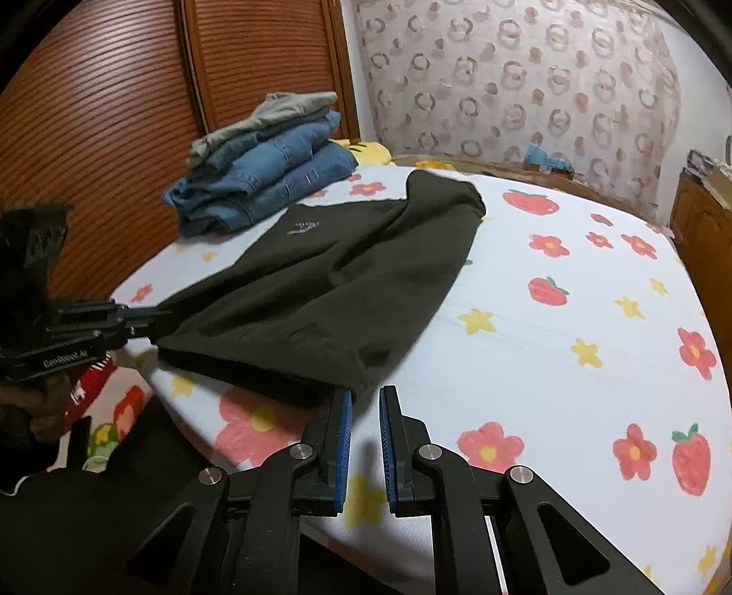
[request] Measure how much further back the pants at (339, 275) is relative to the point at (606, 493). [cm] Format: JSON
[reply] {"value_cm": 12.8}
[request] Can you see whether the point at (147, 371) or the point at (588, 184) is farther from the camera? Format: JSON
[reply] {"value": "point at (588, 184)"}
[request] Out of the point at (373, 246) and the point at (136, 291), which is closer in? Format: JSON
[reply] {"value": "point at (373, 246)"}
[request] Find the distance between the point at (366, 538) and the camera. [cm] Format: JSON
[reply] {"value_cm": 10.5}
[request] Straight-line distance, the pants at (339, 275) to the point at (606, 493) in cm? Format: JSON
[reply] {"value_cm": 21.2}
[request] How far does the camera sit from the point at (497, 83) in cm? Format: JSON
[reply] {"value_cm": 148.0}
[request] Taking depth into account, what's the distance between the point at (588, 184) and the point at (497, 83) in cm? Format: JSON
[reply] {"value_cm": 83.6}
[request] Next, the distance between the point at (373, 246) and the point at (366, 538). [cm] Format: JSON
[reply] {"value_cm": 19.6}
